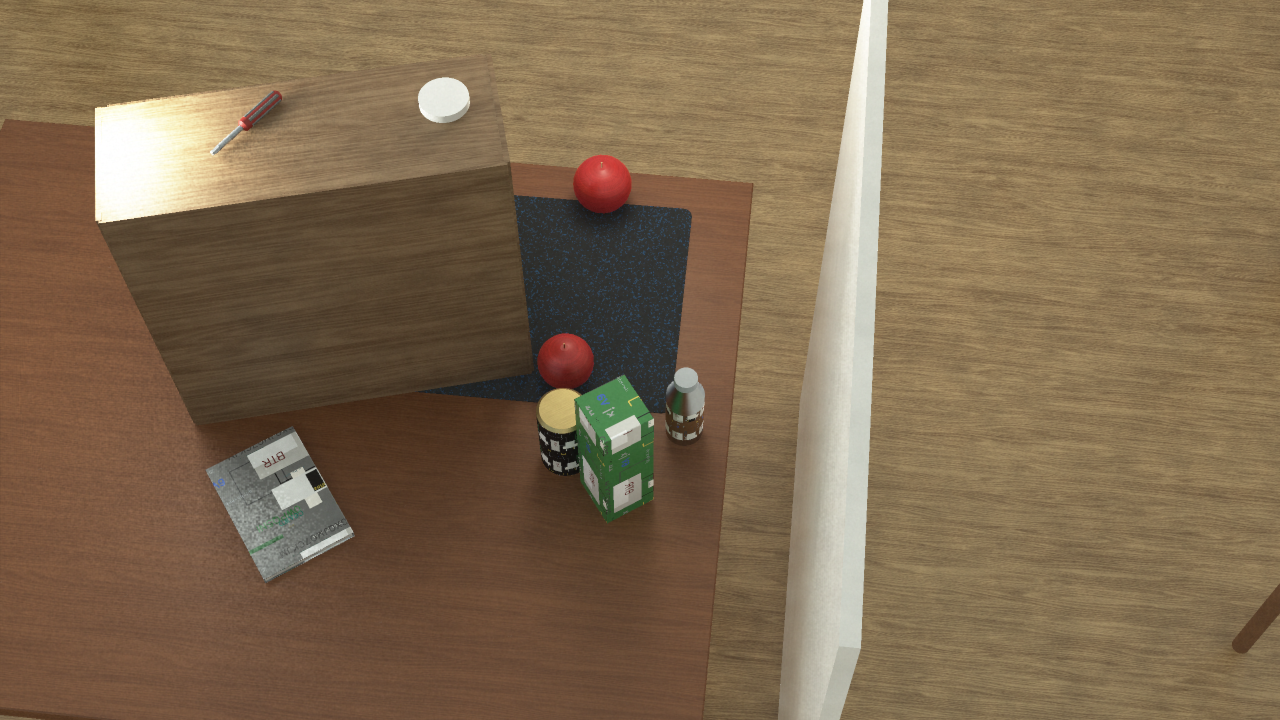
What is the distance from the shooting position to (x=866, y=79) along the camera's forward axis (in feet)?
6.00

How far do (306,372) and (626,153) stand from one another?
125.6 cm

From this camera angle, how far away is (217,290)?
1904 mm

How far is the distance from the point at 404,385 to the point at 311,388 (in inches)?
4.81

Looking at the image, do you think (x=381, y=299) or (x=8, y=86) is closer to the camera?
(x=381, y=299)

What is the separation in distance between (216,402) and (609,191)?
611mm

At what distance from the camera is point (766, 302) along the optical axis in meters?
3.01

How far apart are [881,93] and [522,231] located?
679 millimetres

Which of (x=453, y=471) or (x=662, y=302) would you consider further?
(x=662, y=302)

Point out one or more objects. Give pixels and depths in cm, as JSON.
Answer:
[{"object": "box", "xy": [615, 448], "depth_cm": 191.5}, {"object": "screwdriver", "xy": [251, 118], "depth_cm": 182.2}]

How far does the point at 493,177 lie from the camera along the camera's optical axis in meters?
1.82

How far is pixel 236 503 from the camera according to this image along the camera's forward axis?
2074mm

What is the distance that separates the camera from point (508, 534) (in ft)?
6.76

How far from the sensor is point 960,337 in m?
2.96

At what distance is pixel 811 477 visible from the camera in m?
2.23

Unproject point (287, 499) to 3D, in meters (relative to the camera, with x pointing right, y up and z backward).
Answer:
(-0.454, -0.180, -2.077)

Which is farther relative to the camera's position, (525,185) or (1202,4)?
(1202,4)

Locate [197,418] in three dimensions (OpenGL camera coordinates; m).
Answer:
(-0.585, -0.077, -2.132)
